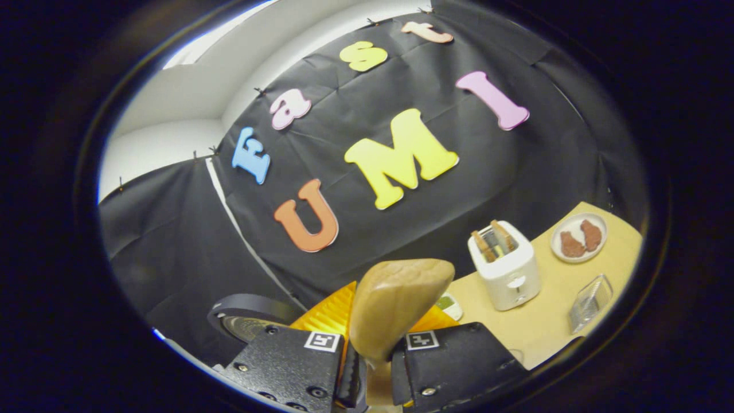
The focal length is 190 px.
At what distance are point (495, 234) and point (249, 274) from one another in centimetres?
102.6

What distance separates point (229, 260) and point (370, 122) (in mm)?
990

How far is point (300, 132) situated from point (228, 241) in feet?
2.36

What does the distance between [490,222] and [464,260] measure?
7.49 inches

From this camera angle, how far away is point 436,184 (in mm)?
625

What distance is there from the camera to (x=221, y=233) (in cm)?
72.4

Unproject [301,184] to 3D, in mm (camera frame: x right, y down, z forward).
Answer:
(-304, -132, 786)

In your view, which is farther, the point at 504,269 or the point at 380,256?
the point at 380,256

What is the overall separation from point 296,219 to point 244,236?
1.278ft

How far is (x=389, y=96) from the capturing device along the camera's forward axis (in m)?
0.62

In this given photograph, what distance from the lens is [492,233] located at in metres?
0.40

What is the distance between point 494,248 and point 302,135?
2.875 feet

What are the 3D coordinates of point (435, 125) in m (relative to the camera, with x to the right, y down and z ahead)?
(0.244, -0.356, 0.586)

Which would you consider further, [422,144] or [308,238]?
[308,238]

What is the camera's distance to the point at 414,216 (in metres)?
0.67

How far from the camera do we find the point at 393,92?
609 millimetres

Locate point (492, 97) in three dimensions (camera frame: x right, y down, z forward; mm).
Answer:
(464, -480, 448)

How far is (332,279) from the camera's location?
81.2cm

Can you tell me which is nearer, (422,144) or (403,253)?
(422,144)

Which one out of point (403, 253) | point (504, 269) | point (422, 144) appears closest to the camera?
point (504, 269)

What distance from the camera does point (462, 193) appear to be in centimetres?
59.0

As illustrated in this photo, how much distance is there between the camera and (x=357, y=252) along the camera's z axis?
755mm

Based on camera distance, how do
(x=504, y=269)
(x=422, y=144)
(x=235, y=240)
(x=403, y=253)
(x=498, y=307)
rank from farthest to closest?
1. (x=235, y=240)
2. (x=403, y=253)
3. (x=422, y=144)
4. (x=498, y=307)
5. (x=504, y=269)
